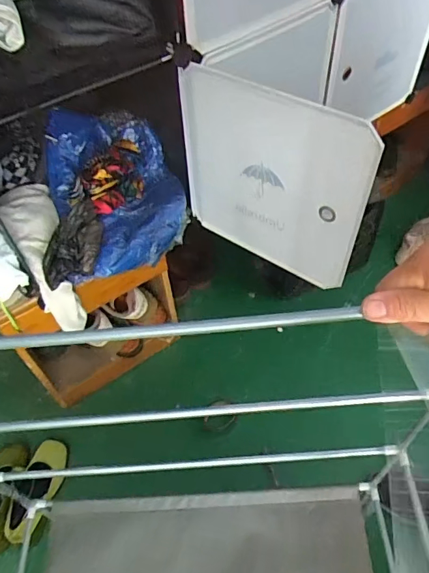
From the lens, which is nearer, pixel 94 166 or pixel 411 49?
pixel 94 166

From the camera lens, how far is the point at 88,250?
2.687 ft

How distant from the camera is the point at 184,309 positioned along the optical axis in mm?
1495

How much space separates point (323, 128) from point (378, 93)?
64.6cm

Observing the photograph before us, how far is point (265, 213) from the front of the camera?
2.760ft

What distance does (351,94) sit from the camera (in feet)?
3.610

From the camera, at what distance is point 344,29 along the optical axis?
3.087ft

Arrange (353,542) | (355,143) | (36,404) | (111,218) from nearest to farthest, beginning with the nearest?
(355,143), (353,542), (111,218), (36,404)

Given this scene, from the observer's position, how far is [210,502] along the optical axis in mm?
766

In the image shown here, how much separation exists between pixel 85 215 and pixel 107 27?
11.62 inches

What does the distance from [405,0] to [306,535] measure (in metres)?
1.103

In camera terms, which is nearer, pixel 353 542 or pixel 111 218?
pixel 353 542

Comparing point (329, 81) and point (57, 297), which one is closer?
point (57, 297)

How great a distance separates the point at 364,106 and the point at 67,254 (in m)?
0.834

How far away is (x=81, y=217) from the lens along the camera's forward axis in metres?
0.786

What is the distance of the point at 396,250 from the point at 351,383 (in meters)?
0.498

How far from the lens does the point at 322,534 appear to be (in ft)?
2.361

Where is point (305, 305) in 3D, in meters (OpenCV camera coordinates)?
(0.305, 0.065, 1.521)

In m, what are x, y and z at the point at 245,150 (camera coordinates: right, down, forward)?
(0.053, -0.233, 0.778)

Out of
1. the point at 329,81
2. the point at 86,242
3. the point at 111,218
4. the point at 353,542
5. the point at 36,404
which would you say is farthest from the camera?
the point at 36,404

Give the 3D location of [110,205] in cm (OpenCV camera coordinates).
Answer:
(-21.0, -16.3, 91.7)

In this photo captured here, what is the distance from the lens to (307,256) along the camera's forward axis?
84.2cm

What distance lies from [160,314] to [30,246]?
0.549 metres
